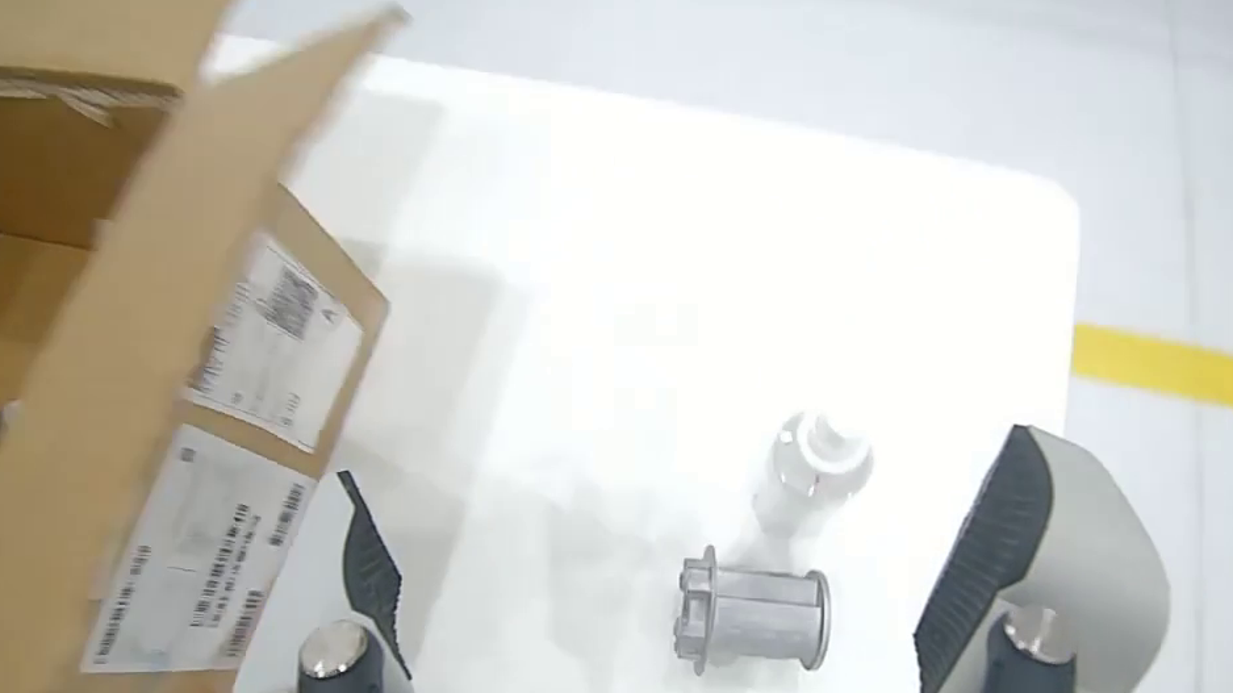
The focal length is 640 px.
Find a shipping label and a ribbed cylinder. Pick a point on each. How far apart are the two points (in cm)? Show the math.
Shipping label: at (228, 505), depth ≈ 29.1 cm
Ribbed cylinder: at (749, 617), depth ≈ 27.6 cm
Gap across the image ≈ 24.6 cm
Depth gap = 29.1 − 27.6 = 1.5 cm
Total distance = √(gap across the image² + depth gap²) = √(24.6² + 1.5²) = 24.6 cm
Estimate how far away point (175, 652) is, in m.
0.279
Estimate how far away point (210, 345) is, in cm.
25.9
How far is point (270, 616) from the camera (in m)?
0.324
